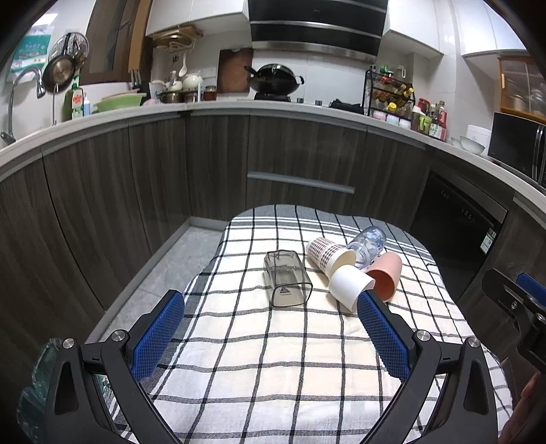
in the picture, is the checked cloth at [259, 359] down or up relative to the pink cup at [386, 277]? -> Down.
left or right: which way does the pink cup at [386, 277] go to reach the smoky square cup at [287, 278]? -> Left.
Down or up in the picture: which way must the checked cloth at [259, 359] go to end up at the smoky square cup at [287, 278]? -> Up.
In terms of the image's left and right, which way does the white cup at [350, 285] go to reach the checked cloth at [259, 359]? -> Left.
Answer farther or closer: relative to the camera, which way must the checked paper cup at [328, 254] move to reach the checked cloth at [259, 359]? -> Closer.
